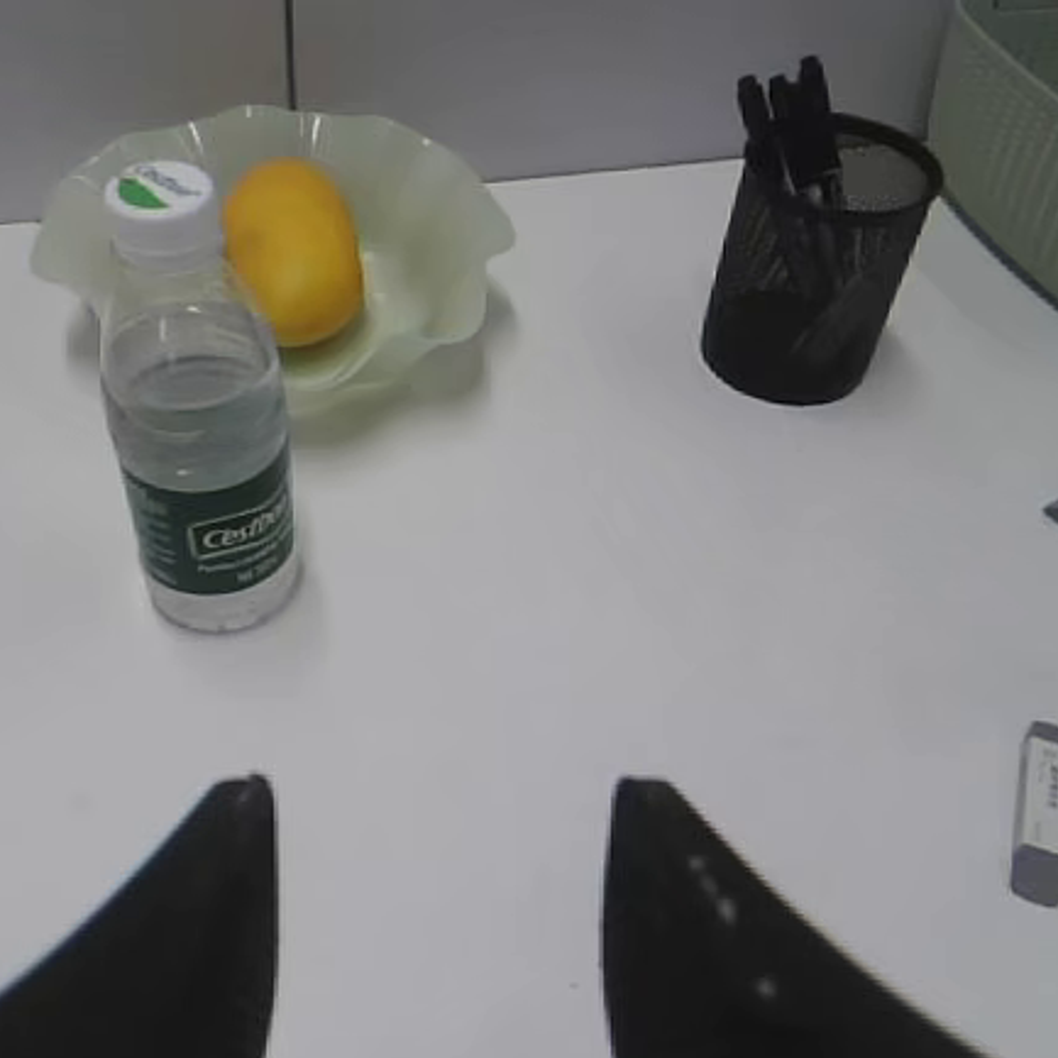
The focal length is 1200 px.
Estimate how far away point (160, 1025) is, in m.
0.076
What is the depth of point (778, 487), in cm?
48.3
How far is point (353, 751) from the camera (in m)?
0.385
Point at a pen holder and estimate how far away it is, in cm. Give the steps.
Position in the image: (817, 279)
Endpoints: (751, 395), (865, 119)
Size in the image = sqrt((865 - 751)^2 + (395 - 119)^2) = 299 px
True size ≈ 12.0 cm
Distance from the camera = focal length * true size / size in the image = 1200 * 12.0 / 299 = 48.2 cm
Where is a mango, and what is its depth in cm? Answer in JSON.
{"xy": [294, 245], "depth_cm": 51.0}
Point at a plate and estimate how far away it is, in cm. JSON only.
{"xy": [450, 233], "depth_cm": 53.9}
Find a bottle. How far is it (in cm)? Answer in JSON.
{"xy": [199, 416], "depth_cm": 34.8}
